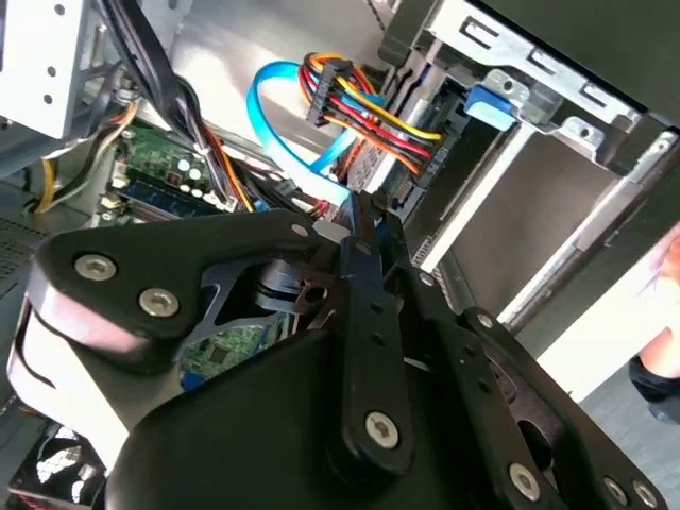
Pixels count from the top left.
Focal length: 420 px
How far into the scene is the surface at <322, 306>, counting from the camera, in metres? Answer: 0.111
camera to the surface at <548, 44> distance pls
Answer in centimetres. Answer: 12.7
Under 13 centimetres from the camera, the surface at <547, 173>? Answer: Nope.
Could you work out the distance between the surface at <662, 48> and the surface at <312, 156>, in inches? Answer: 8.9
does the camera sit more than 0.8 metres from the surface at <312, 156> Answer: Nope.
